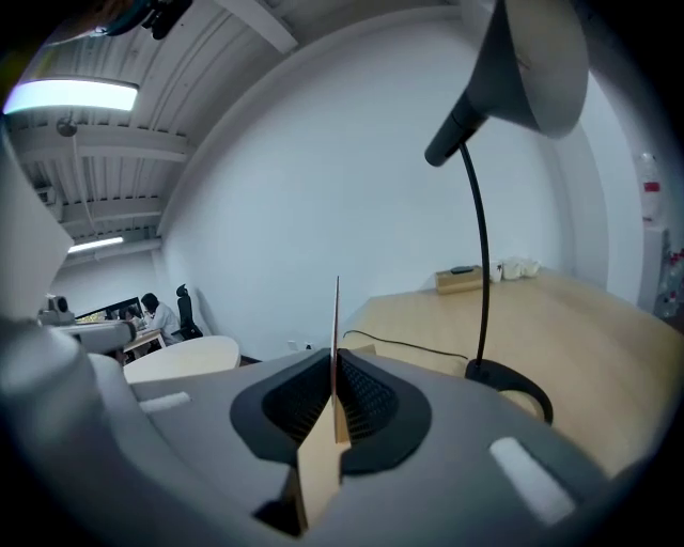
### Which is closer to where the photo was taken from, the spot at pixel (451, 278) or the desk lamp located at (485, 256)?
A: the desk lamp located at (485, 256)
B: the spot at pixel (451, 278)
A

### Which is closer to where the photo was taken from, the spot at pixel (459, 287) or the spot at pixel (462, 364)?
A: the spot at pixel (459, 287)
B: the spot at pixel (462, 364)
B

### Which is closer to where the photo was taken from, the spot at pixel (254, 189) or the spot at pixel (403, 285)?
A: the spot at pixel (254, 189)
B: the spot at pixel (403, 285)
B

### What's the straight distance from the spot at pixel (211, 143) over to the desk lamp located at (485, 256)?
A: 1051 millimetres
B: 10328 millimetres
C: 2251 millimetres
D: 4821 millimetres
C

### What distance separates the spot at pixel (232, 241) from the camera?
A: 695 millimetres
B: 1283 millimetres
B

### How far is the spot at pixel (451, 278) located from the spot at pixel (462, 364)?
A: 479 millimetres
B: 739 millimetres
A

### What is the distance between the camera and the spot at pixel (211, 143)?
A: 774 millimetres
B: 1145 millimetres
B

